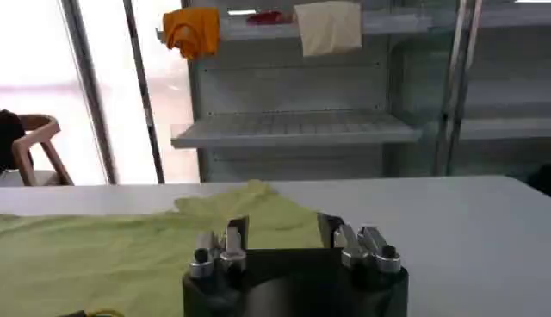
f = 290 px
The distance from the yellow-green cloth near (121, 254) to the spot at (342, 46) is 33.5 in.
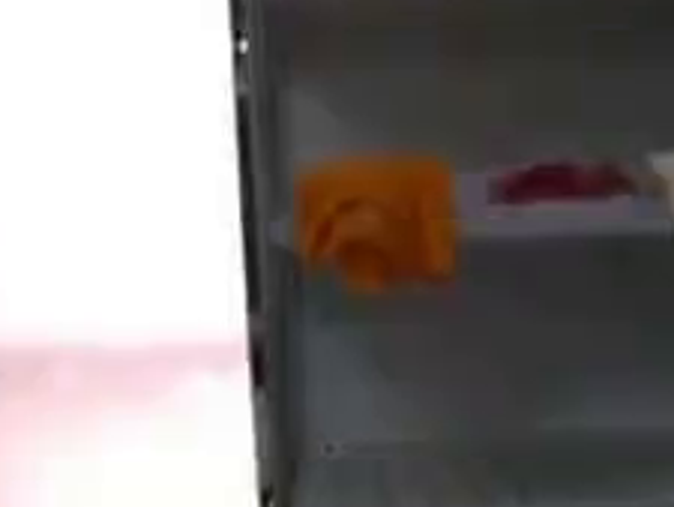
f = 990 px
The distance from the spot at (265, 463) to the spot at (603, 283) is 27.8 in.
